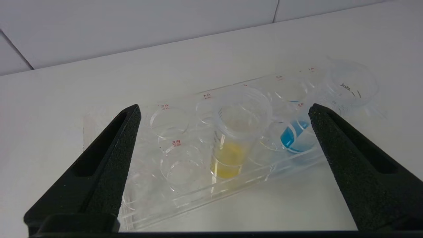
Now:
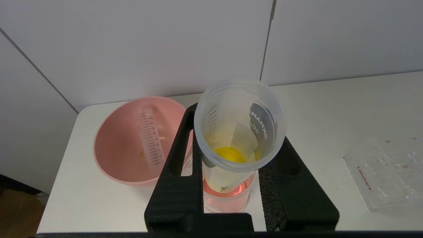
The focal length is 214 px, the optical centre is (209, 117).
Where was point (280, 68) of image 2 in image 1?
[34, 36]
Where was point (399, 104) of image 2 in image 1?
[212, 69]
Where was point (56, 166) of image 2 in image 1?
out of view
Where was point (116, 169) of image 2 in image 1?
out of view
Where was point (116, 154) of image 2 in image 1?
out of view
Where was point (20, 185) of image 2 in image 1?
out of view
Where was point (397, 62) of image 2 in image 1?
[210, 19]
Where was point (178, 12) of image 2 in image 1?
out of view
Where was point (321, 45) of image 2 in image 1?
out of view
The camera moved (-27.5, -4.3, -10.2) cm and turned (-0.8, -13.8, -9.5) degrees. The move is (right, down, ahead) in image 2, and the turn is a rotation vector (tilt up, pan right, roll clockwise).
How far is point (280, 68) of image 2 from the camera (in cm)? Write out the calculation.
Same point in image 1: (34, 36)
Lens distortion: small
Without the rotation = (34, 36) rotated by (0.8, 13.8, 9.5) degrees = (119, 24)
Disparity in x = 119 − 280 = -161 px
Pixels from centre = 119 − 209 = -90 px
Depth = (focal length × move right − pixels from centre × move ahead) ÷ disparity = (214 × (-27.5) − (-90) × (-10.2)) ÷ (-161) = (-5885 − 918) ÷ (-161) = -6803 ÷ (-161) = 42.3 cm
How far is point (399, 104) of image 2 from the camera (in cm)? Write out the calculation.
Same point in image 1: (212, 69)
Lens distortion: small
Without the rotation = (212, 69) rotated by (0.8, 13.8, 9.5) degrees = (273, 70)
Disparity in x = 273 − 399 = -126 px
Pixels from centre = 273 − 209 = 64 px
Depth = (focal length × move right − pixels from centre × move ahead) ÷ disparity = (214 × (-27.5) − 64 × (-10.2)) ÷ (-126) = (-5885 − (-652.8)) ÷ (-126) = -5232.2 ÷ (-126) = 41.5 cm
